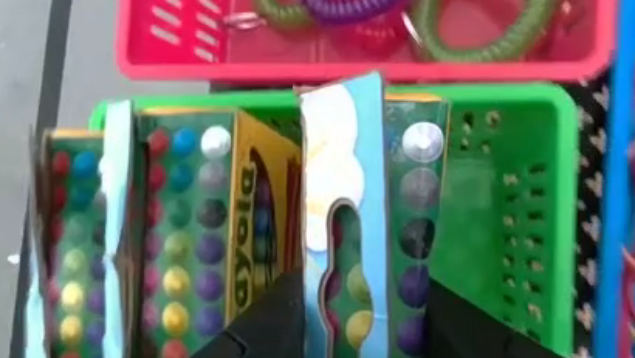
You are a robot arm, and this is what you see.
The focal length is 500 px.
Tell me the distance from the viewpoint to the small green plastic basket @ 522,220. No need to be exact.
159 millimeters.

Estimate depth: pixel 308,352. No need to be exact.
Looks like 84 millimeters.

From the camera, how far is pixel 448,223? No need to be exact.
Depth: 191 millimeters.

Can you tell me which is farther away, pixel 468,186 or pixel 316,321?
Looks like pixel 468,186.

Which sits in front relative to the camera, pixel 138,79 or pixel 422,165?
Pixel 422,165 is in front.

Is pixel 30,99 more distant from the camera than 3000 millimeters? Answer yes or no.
No

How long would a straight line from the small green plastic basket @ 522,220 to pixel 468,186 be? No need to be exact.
Best guess: 34 millimeters.

